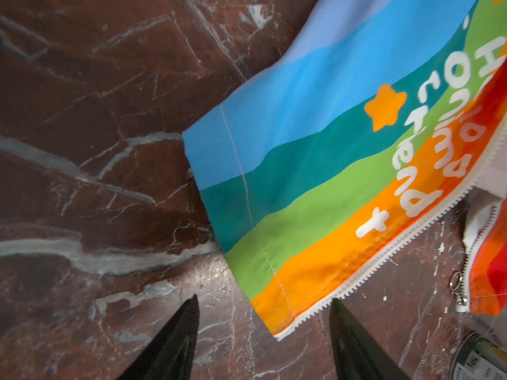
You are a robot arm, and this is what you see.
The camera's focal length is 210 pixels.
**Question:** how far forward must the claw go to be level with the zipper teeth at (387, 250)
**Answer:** 6 centimetres.

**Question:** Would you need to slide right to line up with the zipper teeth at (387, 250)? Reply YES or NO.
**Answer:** YES.

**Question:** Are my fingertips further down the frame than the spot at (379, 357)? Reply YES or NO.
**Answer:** NO.

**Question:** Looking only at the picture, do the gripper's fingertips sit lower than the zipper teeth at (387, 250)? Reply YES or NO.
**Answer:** YES.

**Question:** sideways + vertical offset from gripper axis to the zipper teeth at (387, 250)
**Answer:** Right by 9 centimetres, down by 2 centimetres.

